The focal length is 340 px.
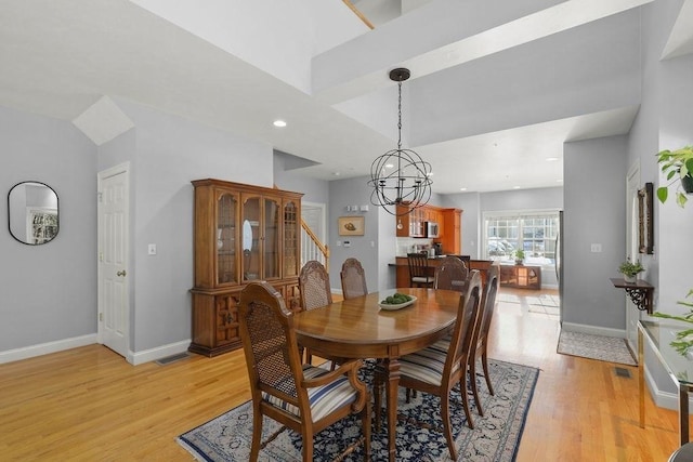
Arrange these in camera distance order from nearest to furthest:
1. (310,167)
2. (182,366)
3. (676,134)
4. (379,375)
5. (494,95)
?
(379,375)
(676,134)
(182,366)
(494,95)
(310,167)

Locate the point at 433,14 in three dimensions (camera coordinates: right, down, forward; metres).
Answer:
(0.62, -1.55, 2.45)

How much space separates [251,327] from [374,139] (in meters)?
3.30

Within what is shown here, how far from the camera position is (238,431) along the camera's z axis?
222cm

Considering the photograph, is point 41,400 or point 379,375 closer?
point 379,375

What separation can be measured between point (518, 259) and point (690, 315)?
24.7 ft

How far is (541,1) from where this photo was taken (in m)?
2.03

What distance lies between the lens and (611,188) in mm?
4227

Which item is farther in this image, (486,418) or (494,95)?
(494,95)

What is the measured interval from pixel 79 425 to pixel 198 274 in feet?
5.64

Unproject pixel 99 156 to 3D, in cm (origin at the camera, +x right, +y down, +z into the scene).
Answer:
(-291, -88, 403)

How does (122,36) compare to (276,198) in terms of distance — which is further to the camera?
(276,198)

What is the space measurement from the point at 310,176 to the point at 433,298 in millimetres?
4559

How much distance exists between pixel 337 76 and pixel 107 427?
3.13 meters

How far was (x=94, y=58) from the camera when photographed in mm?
2512

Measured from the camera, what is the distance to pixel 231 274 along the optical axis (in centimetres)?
387

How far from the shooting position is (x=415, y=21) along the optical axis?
2551mm

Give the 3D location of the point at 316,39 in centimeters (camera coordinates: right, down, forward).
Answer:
(-28, -179, 320)

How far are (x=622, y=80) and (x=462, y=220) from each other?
6.25m

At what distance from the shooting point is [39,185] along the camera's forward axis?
11.9ft

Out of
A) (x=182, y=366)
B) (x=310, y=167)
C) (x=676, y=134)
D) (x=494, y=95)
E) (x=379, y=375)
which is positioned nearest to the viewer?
(x=379, y=375)

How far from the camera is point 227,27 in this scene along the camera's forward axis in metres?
2.42

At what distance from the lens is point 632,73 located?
335 cm
